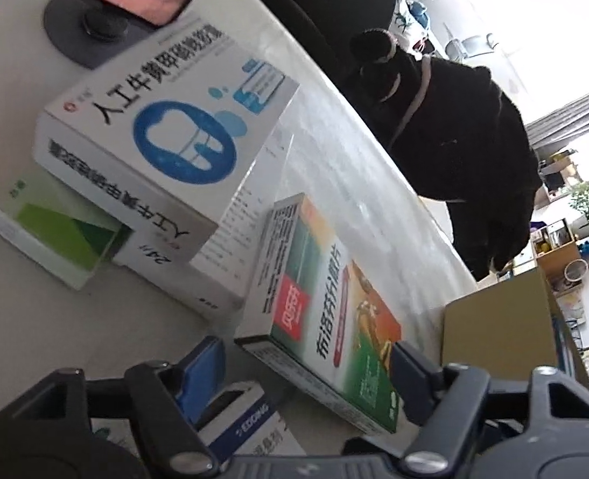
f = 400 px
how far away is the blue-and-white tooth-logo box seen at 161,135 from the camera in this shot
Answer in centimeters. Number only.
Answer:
14.1
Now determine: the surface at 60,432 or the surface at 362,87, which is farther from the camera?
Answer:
surface at 362,87
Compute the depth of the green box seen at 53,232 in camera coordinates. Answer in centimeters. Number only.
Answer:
13.1
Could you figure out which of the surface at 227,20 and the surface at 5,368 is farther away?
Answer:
surface at 227,20
